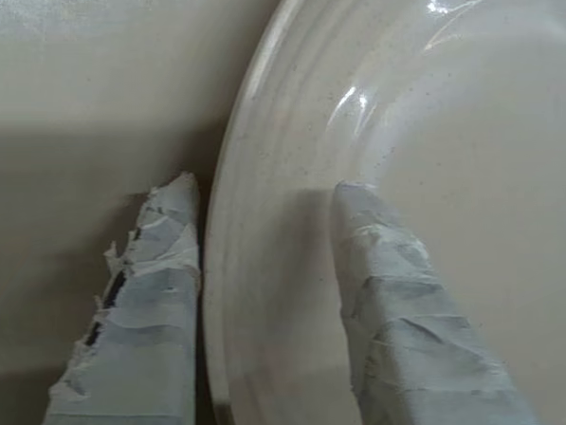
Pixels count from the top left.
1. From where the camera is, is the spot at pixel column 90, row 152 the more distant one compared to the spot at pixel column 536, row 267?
nope
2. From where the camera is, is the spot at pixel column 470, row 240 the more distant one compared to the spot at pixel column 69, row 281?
yep
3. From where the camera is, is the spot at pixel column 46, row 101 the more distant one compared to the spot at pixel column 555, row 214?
nope
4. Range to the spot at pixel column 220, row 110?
0.127m
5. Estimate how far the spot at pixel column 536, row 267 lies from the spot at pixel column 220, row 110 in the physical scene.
0.123m
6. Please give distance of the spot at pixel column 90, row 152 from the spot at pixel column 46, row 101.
0.012m
